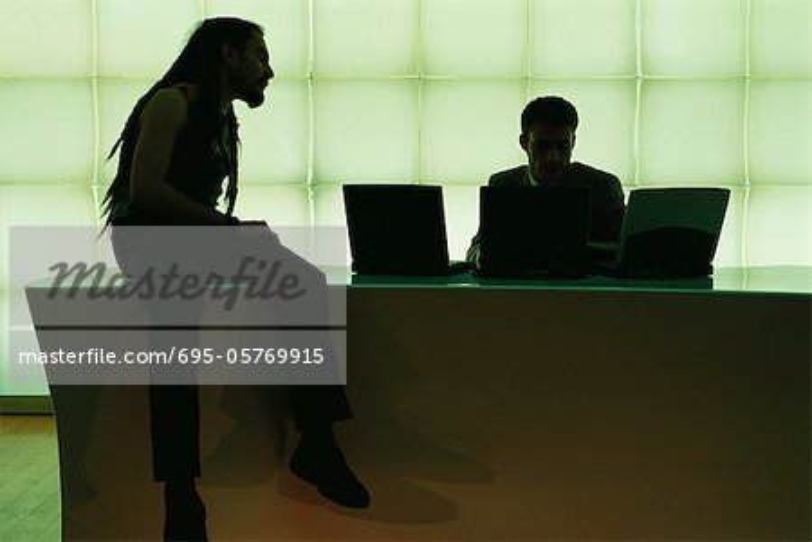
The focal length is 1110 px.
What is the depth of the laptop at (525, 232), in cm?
268.8
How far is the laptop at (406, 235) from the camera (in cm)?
275.0
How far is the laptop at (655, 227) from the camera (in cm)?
270.5
